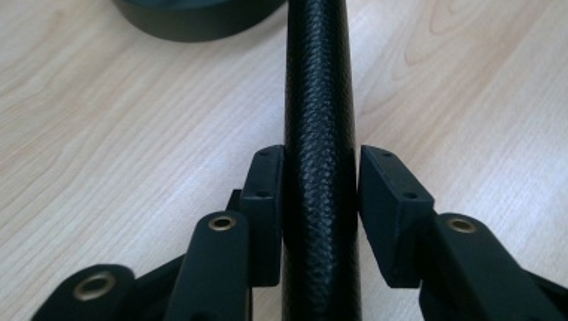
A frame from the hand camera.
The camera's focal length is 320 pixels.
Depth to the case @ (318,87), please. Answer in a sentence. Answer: Along the camera's viewing axis, the case @ (318,87) is 10.9 centimetres out.
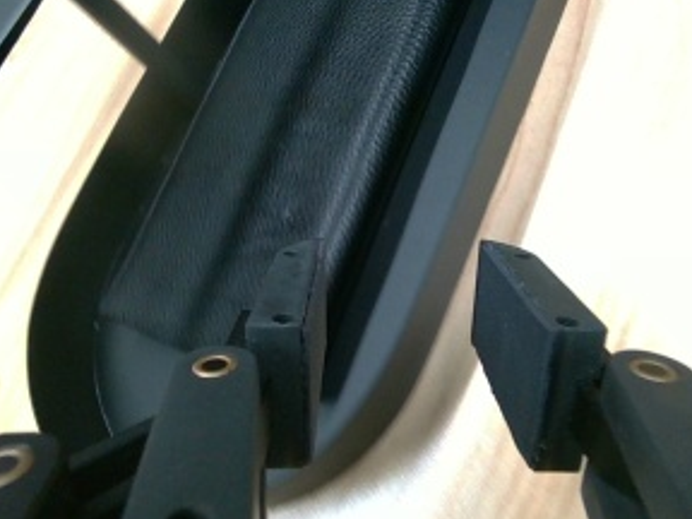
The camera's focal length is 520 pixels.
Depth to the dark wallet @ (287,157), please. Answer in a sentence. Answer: Along the camera's viewing axis, the dark wallet @ (287,157) is 18.6 centimetres out.
